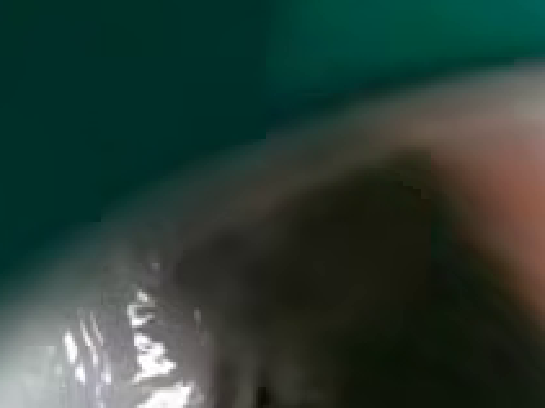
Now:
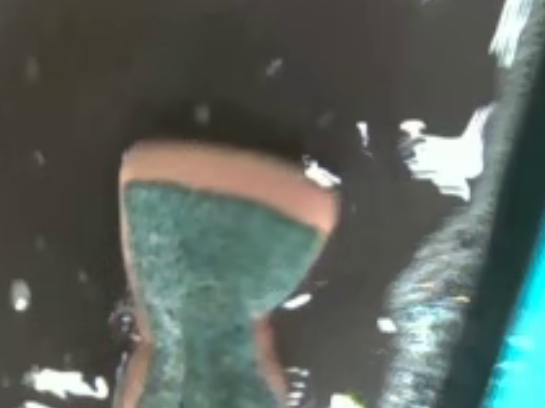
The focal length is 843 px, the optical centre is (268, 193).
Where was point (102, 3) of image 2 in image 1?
out of view
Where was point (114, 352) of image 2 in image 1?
out of view
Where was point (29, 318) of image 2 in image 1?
out of view
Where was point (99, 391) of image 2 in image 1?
out of view
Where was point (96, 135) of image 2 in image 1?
out of view
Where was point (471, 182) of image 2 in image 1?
out of view
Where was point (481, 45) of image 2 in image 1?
out of view
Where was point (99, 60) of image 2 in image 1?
out of view
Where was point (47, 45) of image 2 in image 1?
out of view
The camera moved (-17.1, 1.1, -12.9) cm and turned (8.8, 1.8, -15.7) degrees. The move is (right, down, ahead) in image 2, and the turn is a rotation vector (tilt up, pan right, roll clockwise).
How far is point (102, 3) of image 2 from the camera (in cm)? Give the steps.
Same point in image 1: out of view, so can't triangulate
Depth by eye ≈ 21.4 cm
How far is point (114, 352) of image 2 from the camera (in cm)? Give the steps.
Same point in image 1: out of view, so can't triangulate
Depth by eye ≈ 24.1 cm
